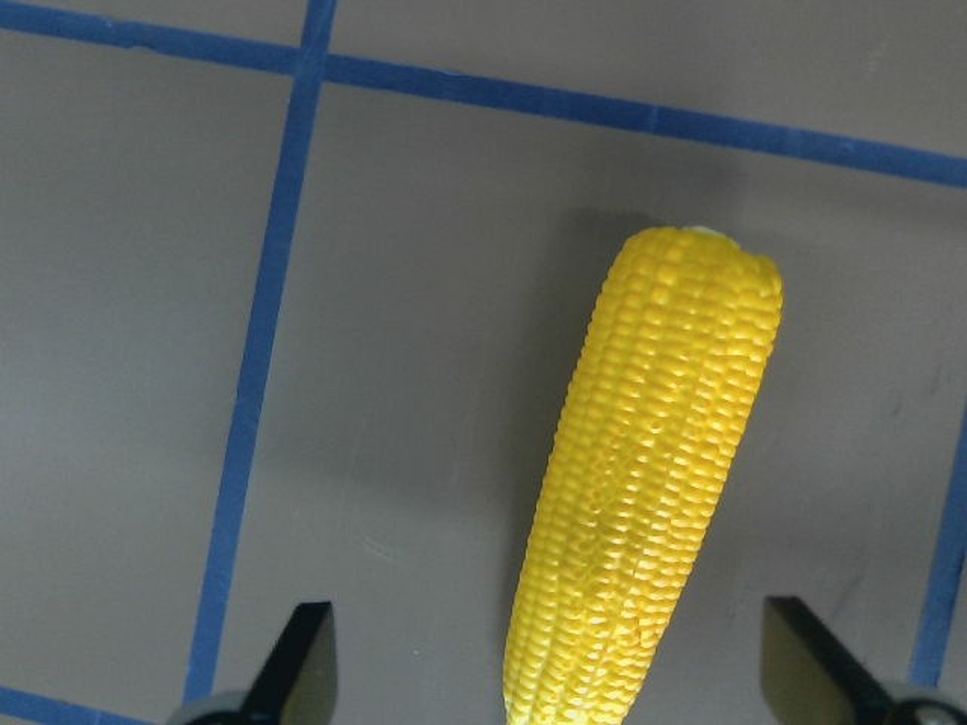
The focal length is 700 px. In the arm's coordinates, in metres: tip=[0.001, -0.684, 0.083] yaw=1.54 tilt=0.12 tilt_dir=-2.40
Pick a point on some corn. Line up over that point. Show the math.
Corn: pixel (683, 328)
Spot straight below the gripper: (543, 563)
Error right in the picture: about 0.038 m
Error up in the picture: about 0.066 m
Picture right, in the arm's axes = (cos(yaw), sin(yaw)) = (cos(1.54), sin(1.54)) = (0.031, 1.000)
Picture up, in the arm's axes = (-sin(yaw), cos(yaw)) = (-1.000, 0.031)
Move = error right * picture right + error up * picture up = 0.038 * (0.031, 1.000) + 0.066 * (-1.000, 0.031) = (-0.065, 0.040) m
Goal = tip + move = (0.001, -0.684) + (-0.065, 0.040) = (-0.064, -0.644) m
Length of the move = sqrt((-0.065)^2 + 0.040^2) = 0.076 m
Already lined up (within 0.02 m)? 0.076 >= 0.02, so no
